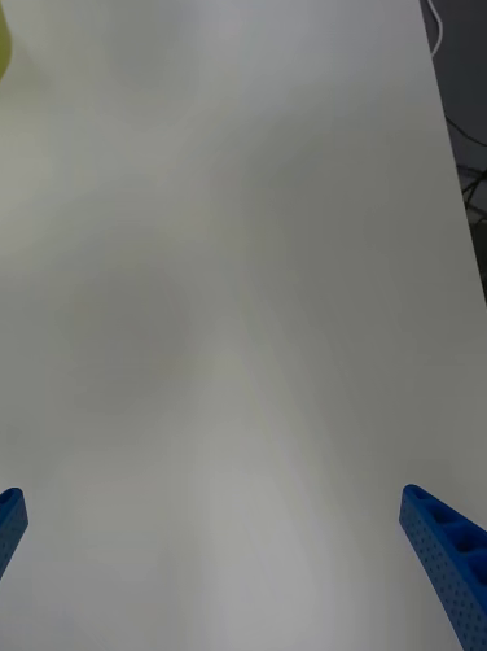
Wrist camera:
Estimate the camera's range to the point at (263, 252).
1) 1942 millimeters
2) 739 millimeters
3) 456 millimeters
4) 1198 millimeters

3)

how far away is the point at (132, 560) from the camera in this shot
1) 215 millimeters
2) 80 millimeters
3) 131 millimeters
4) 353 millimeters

4)

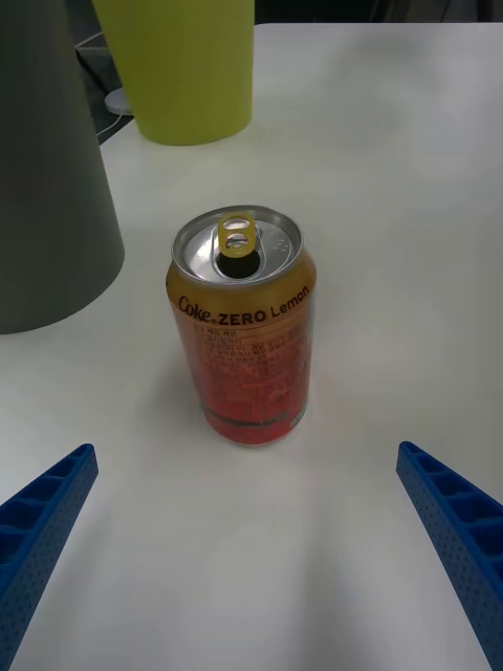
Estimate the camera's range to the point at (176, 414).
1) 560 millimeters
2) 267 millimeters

2)

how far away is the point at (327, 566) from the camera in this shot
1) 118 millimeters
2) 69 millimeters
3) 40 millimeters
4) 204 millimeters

4)

